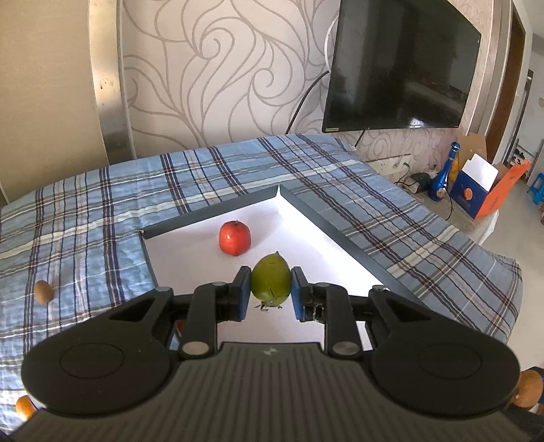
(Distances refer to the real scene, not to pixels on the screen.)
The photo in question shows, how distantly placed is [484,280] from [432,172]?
1.14 metres

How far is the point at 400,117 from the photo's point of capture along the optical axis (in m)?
0.72

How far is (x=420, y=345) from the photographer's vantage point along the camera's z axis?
5.6 cm

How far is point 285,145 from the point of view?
46.9cm

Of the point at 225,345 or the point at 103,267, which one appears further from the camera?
the point at 103,267

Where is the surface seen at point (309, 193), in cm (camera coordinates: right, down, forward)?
(5.6, -3.0, 36.6)

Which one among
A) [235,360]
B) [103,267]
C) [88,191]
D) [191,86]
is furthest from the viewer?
[191,86]

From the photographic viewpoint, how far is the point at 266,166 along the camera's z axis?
0.42m

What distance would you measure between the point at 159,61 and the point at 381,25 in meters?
0.53

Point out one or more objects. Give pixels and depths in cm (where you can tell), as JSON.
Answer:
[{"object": "small brown oval fruit", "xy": [43, 291]}, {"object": "white tray", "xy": [211, 214], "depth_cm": 27.0}, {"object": "blue plaid cloth", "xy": [102, 211], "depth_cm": 30.0}, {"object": "glossy round red fruit", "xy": [235, 237], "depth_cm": 24.8}, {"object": "green fruit", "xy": [270, 285], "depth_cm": 13.3}]

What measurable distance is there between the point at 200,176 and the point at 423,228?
34.5cm

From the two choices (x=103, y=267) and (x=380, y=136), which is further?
(x=380, y=136)

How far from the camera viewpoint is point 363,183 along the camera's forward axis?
402 mm

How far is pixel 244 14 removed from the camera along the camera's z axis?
0.41 m

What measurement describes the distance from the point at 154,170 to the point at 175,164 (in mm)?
35

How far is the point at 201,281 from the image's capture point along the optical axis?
232 millimetres

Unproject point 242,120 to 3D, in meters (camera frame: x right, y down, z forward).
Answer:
(-0.069, -0.221, 0.577)

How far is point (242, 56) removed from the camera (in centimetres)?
47.7
